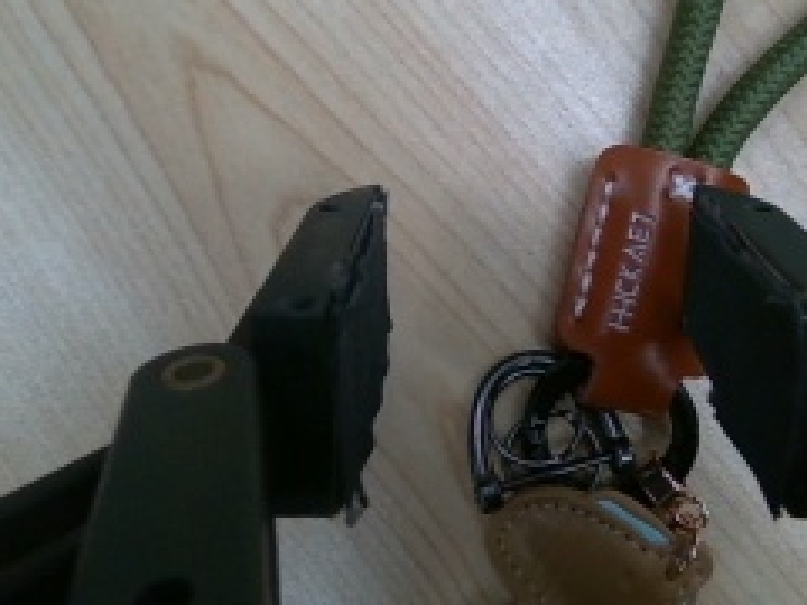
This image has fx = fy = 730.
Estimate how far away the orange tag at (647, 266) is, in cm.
11.1
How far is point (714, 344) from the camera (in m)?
0.085
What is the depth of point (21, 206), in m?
0.119
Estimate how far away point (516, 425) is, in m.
0.119
